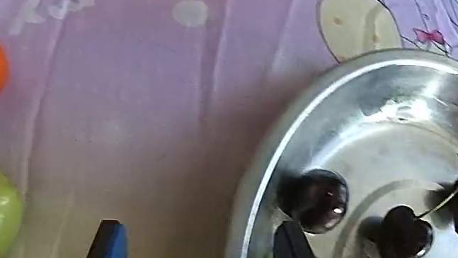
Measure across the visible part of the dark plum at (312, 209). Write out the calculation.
Real size ≈ 2.8 cm
Opposite edges: (312, 169), (312, 233)
Size in the image = 233 - 169 = 64 px
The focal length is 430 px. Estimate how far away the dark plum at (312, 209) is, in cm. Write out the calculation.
Distance from the camera = focal length × real size / size in the image = 430 × 2.8 / 64 = 18.8 cm
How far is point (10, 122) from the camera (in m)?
0.180
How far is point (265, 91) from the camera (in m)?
0.207
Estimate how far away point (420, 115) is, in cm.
22.4
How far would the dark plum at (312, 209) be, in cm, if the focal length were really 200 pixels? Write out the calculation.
Distance from the camera = focal length × real size / size in the image = 200 × 2.8 / 64 = 8.8 cm
